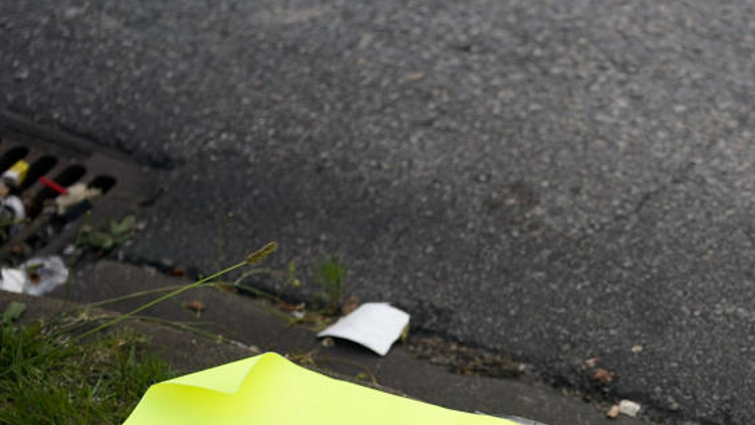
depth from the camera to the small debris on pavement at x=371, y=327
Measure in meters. 2.12m
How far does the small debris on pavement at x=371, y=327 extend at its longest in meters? 0.11m
